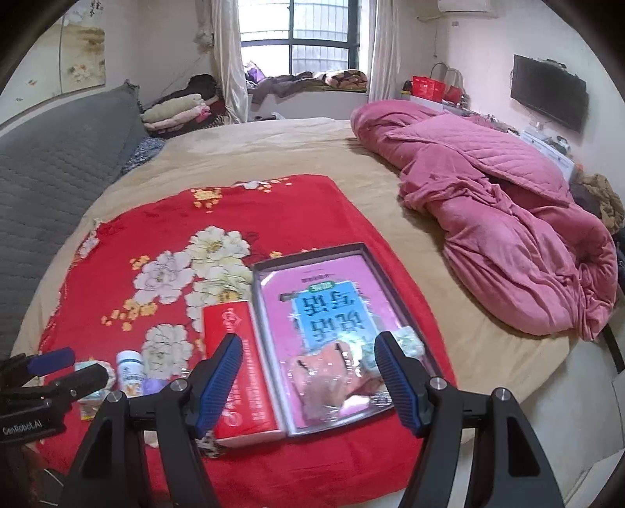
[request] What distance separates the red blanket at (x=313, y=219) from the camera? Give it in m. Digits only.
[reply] 0.578
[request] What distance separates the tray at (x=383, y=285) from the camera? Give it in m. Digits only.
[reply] 0.422
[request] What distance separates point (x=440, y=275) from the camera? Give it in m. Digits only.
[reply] 0.457
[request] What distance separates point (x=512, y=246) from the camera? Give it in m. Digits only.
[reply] 0.351
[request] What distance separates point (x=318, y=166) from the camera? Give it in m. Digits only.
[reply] 0.839
